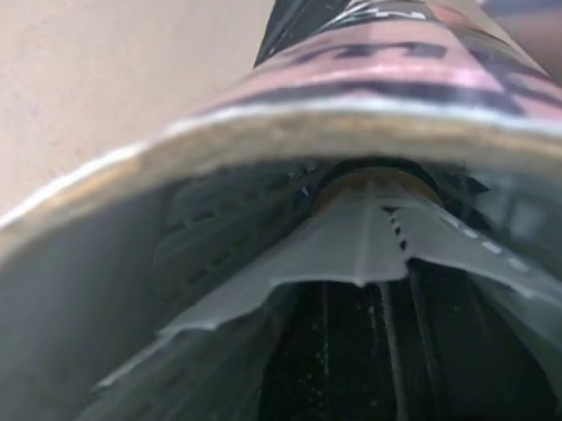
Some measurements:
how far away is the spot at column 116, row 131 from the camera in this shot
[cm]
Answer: 17.1
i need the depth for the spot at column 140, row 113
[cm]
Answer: 17.1
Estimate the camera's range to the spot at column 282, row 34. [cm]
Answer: 12.9
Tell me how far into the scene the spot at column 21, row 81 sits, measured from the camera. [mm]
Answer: 167
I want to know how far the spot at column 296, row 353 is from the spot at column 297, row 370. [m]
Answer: 0.002
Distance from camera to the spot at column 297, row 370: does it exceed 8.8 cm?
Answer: No
